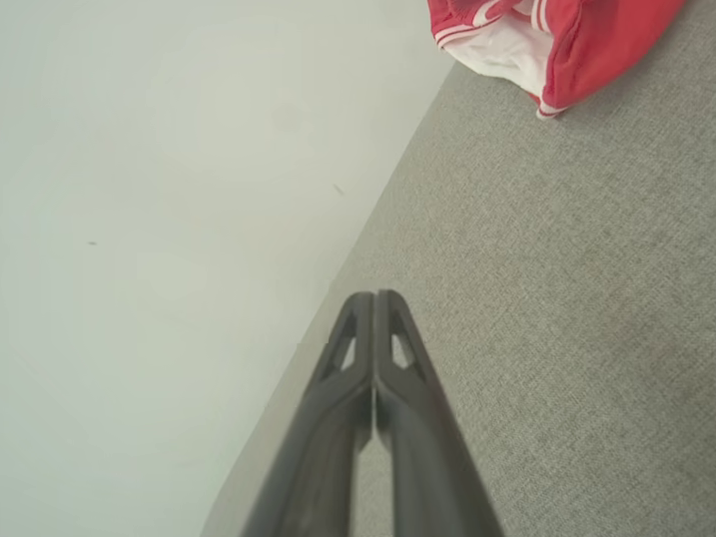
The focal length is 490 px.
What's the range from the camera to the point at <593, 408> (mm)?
roughly 172 millimeters

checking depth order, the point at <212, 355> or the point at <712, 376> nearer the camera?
the point at <712, 376>

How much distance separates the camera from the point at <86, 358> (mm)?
roughly 721 millimeters

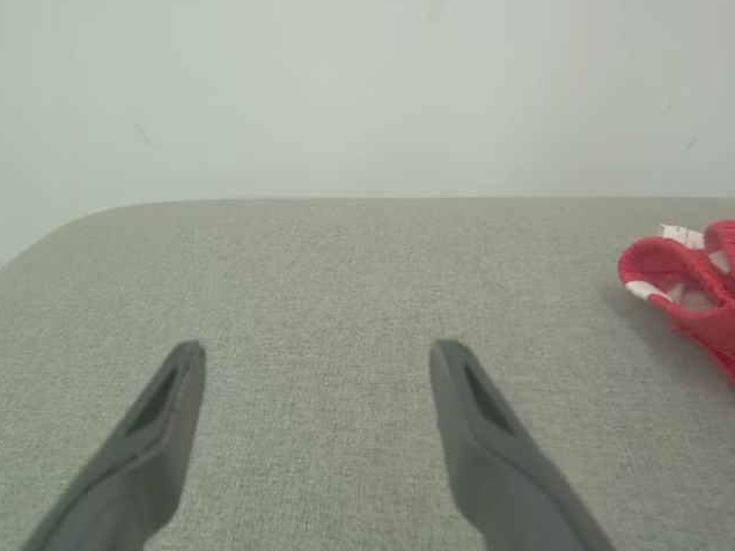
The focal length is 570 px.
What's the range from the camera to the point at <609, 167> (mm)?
roughly 645 millimeters

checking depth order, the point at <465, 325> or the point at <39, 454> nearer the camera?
the point at <39, 454>

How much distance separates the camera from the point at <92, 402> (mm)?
roughly 263 millimeters

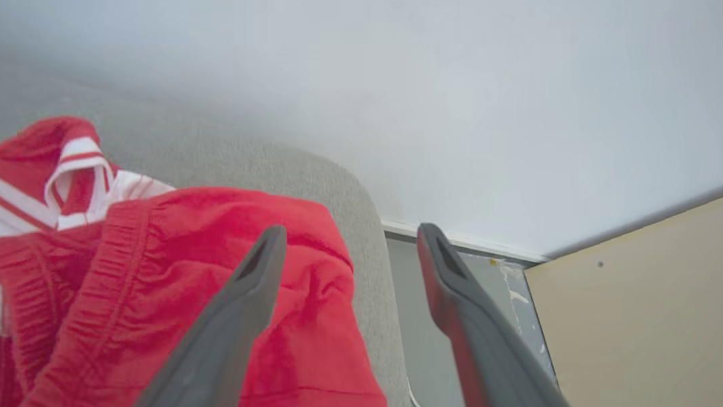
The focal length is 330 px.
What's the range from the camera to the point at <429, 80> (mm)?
roughly 400 millimeters

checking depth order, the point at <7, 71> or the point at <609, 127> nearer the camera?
the point at <7, 71>

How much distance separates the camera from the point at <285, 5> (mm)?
roughly 324 millimeters

